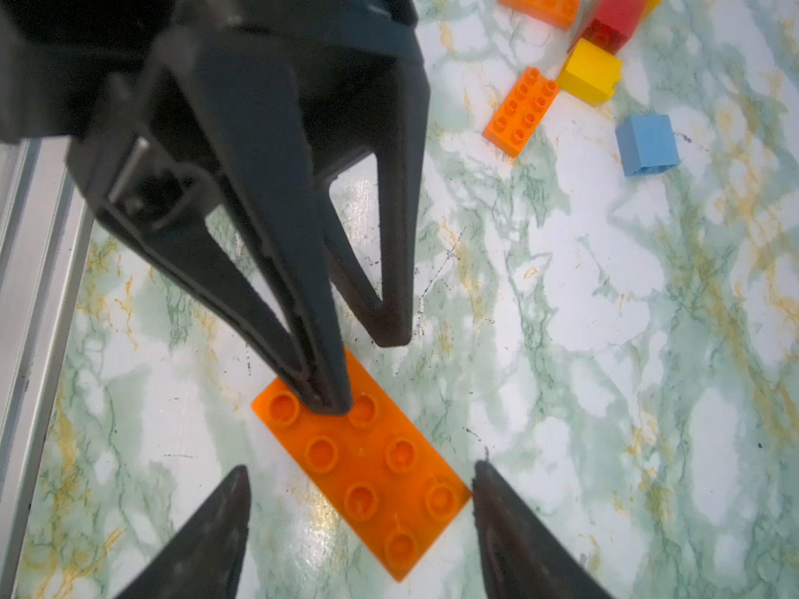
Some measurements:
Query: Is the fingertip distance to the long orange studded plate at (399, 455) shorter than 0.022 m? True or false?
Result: True
